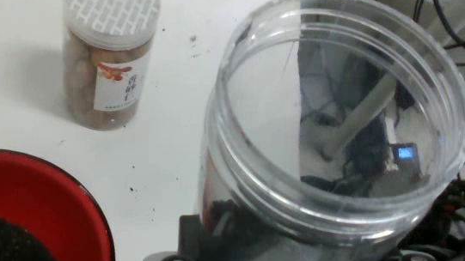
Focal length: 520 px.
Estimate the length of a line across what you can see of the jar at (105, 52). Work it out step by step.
True span ≈ 6.2 cm
Edge pixels: (64, 52), (149, 52)
Apparent span = 149 - 64 = 85 px
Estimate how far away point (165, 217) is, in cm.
41.6
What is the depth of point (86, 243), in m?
0.35
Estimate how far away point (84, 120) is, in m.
0.43
